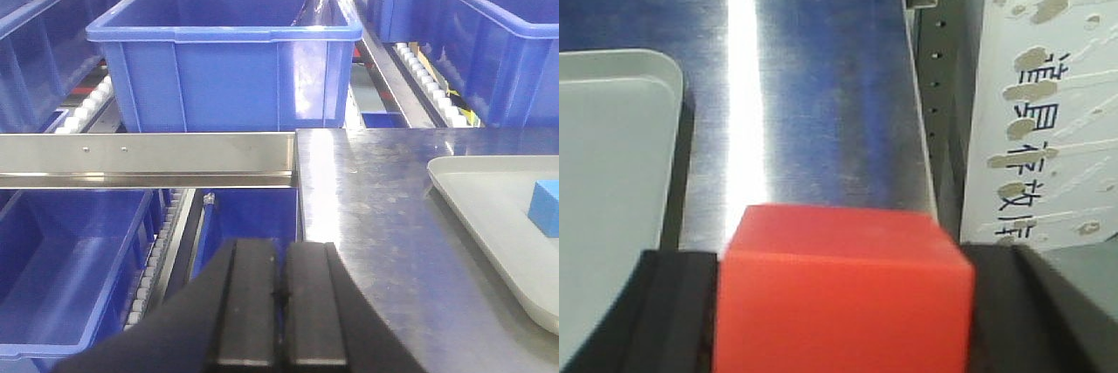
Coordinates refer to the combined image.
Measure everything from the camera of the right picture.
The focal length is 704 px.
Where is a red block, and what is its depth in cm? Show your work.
Pixel: (842, 342)
Endpoints: (716, 334), (968, 348)
Span in the image = √((968 - 716)² + (348 - 334)²) = 252 px
True span ≈ 3.1 cm
Distance from the camera = focal length × true span / span in the image = 704 × 3.1 / 252 = 8.7 cm
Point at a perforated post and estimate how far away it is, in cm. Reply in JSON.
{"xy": [947, 1], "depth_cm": 77.0}
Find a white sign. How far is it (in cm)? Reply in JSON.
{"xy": [1105, 71], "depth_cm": 95.0}
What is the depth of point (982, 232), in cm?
119.3
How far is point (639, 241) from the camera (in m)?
0.351
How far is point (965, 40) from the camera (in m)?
0.943
